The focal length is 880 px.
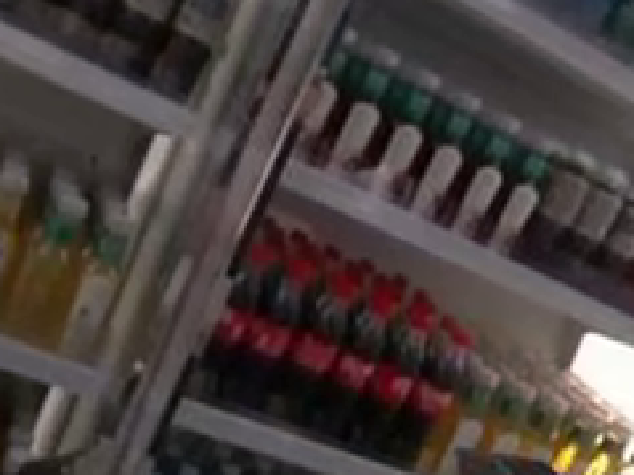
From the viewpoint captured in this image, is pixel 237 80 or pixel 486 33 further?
pixel 486 33

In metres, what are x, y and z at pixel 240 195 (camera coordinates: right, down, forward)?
(-0.093, -0.050, 1.029)

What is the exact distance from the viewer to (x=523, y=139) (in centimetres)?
135.2

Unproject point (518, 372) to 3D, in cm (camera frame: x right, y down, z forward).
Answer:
(32.5, 22.2, 146.6)

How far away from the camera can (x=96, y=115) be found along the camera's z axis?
1382mm

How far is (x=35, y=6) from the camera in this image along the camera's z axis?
105.6cm

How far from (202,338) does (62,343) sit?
20.1cm

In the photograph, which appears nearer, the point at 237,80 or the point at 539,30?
the point at 237,80

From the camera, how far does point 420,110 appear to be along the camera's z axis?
1266mm

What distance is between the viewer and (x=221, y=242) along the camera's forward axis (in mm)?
1027

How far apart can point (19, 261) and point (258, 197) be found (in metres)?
0.318

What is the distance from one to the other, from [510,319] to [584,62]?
0.597 m

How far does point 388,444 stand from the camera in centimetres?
134.0

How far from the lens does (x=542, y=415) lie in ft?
4.626

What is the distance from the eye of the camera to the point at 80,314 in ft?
3.611

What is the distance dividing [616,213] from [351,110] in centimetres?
48.0

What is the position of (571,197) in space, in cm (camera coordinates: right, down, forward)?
(38.5, -6.0, 138.4)

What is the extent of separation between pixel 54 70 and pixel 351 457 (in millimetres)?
676

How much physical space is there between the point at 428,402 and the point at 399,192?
315mm

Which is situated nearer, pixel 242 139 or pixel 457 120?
pixel 242 139

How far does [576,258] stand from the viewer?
142.5 cm
